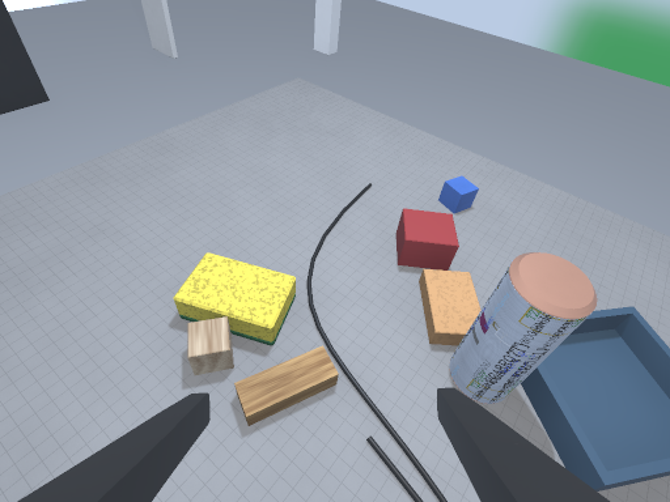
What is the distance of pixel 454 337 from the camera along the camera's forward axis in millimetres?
340

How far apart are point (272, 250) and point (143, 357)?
16.2 cm

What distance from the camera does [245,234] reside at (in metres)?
0.427

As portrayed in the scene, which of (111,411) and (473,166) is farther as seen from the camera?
(473,166)

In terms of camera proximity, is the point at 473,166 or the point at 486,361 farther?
the point at 473,166

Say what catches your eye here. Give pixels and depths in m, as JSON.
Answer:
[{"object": "can", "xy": [521, 324], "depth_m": 0.238}, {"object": "block", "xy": [285, 384], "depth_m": 0.291}, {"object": "box", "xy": [448, 305], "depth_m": 0.356}, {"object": "tray", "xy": [607, 400], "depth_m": 0.323}, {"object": "sponge", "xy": [237, 297], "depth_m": 0.329}, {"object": "cube", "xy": [210, 345], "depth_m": 0.295}]

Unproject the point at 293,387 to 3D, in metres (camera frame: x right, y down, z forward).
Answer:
(-0.032, 0.105, 0.290)

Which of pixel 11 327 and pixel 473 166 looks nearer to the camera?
pixel 11 327

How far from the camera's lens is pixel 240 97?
8.524 feet

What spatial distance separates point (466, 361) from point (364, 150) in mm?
367

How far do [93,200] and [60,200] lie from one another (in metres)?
0.035

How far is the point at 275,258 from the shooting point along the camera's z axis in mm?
406

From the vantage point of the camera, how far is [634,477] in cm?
25.7

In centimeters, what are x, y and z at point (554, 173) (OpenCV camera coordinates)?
(131.8, -46.8, 227.5)

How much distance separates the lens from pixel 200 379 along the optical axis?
30.8 cm

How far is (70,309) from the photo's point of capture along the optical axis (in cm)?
34.2

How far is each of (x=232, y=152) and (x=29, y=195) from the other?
0.798 feet

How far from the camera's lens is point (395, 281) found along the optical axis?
1.307 ft
